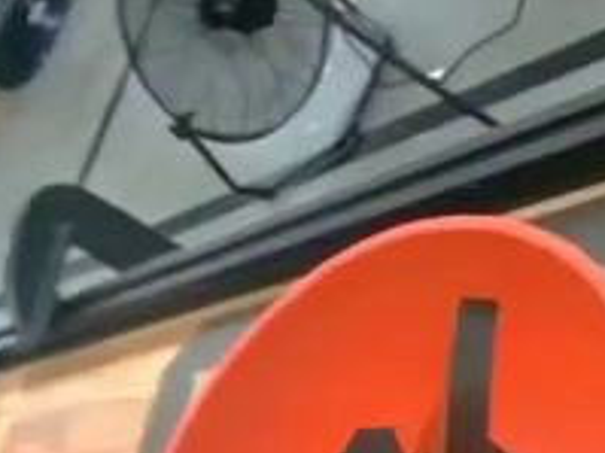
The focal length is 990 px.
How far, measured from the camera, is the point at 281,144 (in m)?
2.224

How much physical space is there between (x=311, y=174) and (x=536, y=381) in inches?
73.60

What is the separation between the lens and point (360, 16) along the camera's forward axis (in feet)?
7.489

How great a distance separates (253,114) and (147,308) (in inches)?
62.61

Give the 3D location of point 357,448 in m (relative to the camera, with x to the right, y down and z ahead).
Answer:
(0.005, 0.022, 0.098)

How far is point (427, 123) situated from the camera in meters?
1.907

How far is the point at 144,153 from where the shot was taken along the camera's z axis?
2.773 metres

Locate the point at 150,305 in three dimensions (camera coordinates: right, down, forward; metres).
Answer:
(-0.070, 0.037, 0.454)

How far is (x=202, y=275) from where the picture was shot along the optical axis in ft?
1.380

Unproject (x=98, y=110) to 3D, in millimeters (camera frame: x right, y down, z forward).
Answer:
(-658, -367, 3234)

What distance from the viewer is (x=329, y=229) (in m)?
0.367

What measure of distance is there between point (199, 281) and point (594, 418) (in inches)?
9.40

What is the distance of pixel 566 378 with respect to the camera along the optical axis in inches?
8.51

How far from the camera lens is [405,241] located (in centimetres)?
23.4

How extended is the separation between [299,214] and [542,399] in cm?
17.3

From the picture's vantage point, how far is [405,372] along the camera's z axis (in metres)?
0.259

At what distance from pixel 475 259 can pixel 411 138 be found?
171.1 centimetres

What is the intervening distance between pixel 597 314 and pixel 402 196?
160 mm
